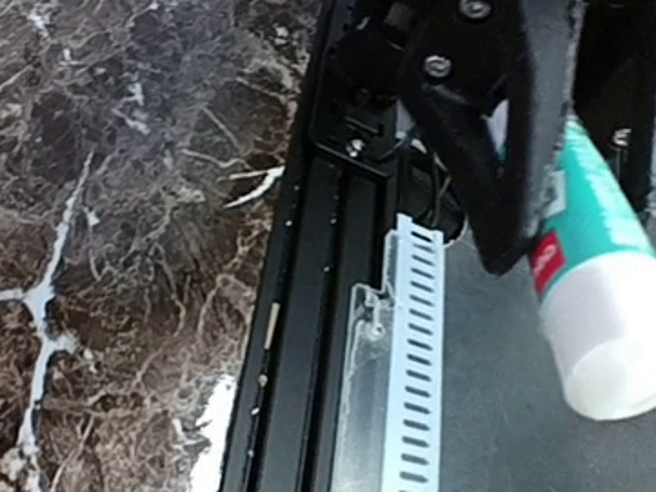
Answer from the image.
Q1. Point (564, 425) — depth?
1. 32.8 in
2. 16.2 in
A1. 2

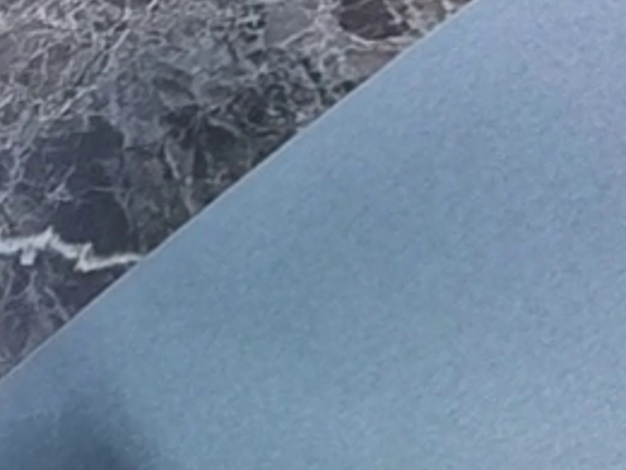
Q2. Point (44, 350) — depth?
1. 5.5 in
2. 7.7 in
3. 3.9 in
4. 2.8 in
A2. 1

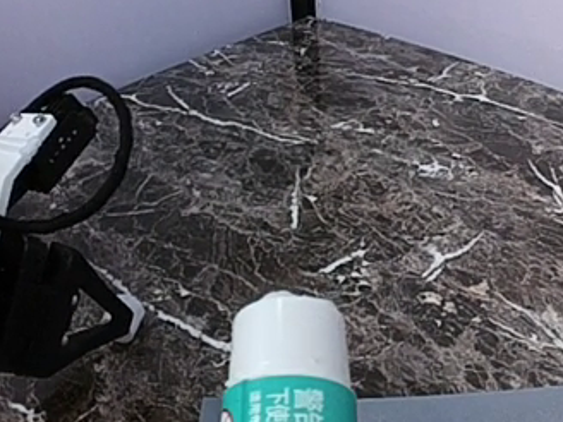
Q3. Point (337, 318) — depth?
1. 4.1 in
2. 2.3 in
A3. 1

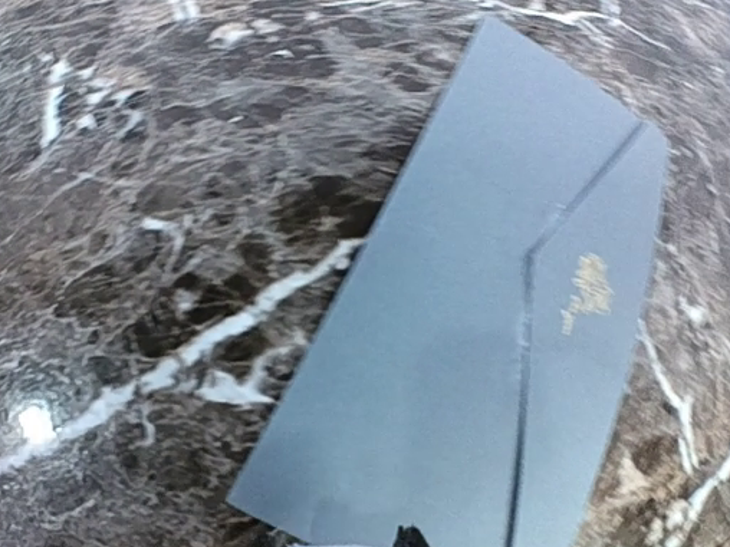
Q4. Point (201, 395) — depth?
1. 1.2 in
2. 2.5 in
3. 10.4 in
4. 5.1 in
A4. 4

